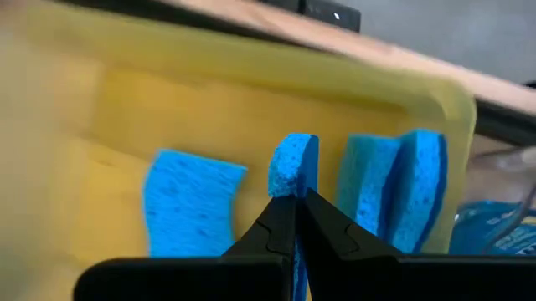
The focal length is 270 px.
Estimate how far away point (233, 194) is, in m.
0.19
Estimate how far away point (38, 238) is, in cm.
20.6
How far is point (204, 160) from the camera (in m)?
0.19
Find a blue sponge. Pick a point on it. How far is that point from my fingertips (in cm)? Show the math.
Where the fingertips would meet: at (300, 196), depth ≈ 10.9 cm
Blue sponge: at (193, 183), depth ≈ 18.8 cm
Ahead = object depth - fingertip depth = 18.8 - 10.9 = 7.9 cm
Right of the fingertips ≈ -6.6 cm
Down from the fingertips ≈ 0.4 cm
Straight-line distance = √(ahead² + right² + down²) = √(7.9² + (-6.6)² + 0.4²) = 10.3 cm
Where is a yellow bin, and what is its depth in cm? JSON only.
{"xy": [126, 86], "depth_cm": 20.6}
